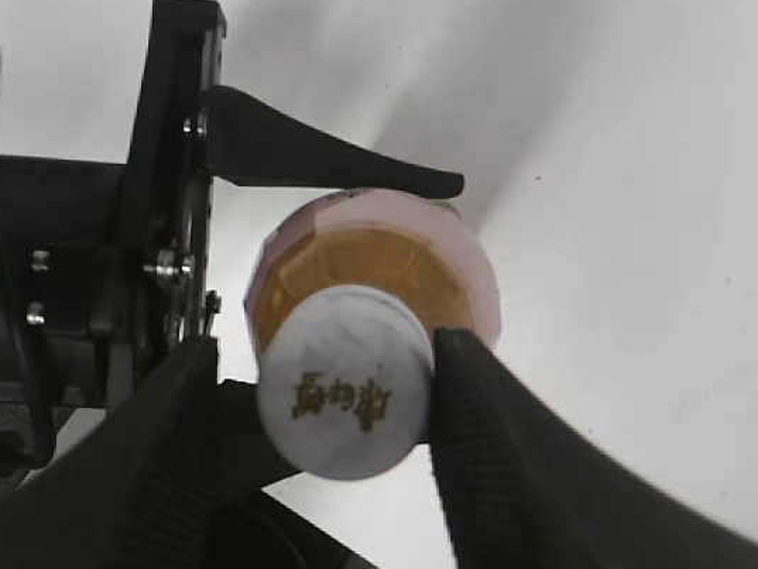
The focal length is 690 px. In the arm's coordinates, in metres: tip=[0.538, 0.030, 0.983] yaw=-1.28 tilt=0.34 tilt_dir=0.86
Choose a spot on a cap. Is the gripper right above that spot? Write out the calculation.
Cap: at (345, 403)
Where the gripper would land: (325, 385)
Offset right in the picture ≈ 0.005 m
Offset up in the picture ≈ 0.002 m
Picture right, in the arm's axes = (cos(yaw), sin(yaw)) = (cos(-1.28), sin(-1.28)) = (0.287, -0.958)
Picture up, in the arm's axes = (-sin(yaw), cos(yaw)) = (0.958, 0.287)
Move = offset right * picture right + offset up * picture up = 0.005 * (0.287, -0.958) + 0.002 * (0.958, 0.287) = (0.003, -0.004) m
Target = tip + move = (0.538, 0.030) + (0.003, -0.004) = (0.541, 0.026) m
Length of the move = sqrt(0.003^2 + (-0.004)^2) = 0.005 m
Lined up (within 0.02 m)? 0.005 < 0.02, so yes
